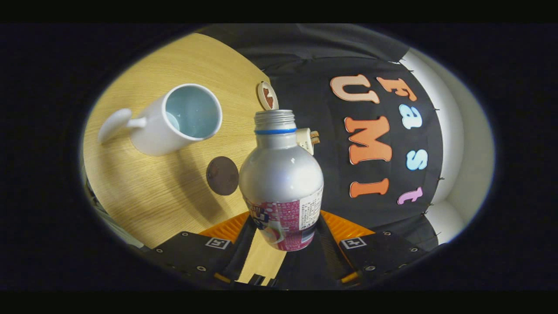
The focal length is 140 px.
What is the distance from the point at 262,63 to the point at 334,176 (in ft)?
3.393

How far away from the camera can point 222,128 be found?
32.3 centimetres

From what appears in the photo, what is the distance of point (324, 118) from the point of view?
2.730 ft

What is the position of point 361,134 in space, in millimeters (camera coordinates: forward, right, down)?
(777, 493, -183)

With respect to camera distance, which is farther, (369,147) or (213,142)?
(369,147)

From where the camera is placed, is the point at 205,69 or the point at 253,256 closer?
the point at 205,69

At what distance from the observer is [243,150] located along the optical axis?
435mm

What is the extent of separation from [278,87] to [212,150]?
843 millimetres

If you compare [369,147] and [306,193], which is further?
[369,147]

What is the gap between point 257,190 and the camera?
0.094 meters

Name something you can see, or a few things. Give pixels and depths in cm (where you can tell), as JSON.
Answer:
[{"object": "dark round coaster", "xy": [222, 175], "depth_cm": 30.5}, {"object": "silver bottle", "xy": [281, 174], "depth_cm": 9.2}, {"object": "wooden table", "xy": [144, 192]}, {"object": "white cup", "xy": [174, 120], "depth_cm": 15.7}]

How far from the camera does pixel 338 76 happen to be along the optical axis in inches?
30.16

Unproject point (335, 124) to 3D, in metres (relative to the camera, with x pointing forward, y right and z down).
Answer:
(0.816, 0.332, -0.255)

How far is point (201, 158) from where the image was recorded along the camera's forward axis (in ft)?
0.793

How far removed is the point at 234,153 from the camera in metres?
0.378

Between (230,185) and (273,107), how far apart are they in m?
0.557

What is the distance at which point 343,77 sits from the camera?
756 millimetres

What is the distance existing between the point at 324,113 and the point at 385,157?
0.526 meters
